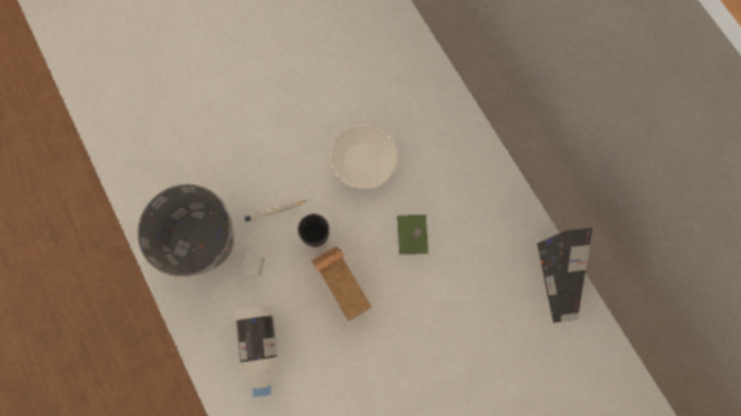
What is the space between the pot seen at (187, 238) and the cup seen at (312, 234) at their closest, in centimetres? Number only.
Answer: 10.3
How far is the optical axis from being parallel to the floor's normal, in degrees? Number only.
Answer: 12
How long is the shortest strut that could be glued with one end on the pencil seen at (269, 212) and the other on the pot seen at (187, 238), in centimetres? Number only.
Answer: 2.5
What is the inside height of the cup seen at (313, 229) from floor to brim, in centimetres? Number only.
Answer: 7.4
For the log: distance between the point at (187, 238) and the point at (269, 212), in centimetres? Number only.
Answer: 14.9
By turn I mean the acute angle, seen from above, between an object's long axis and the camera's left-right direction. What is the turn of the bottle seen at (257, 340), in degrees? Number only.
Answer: 82
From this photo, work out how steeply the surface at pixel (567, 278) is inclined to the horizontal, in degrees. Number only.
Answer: 44
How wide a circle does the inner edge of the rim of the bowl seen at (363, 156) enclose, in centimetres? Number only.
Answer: 11.4
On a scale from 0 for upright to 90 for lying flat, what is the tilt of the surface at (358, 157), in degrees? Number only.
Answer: 90
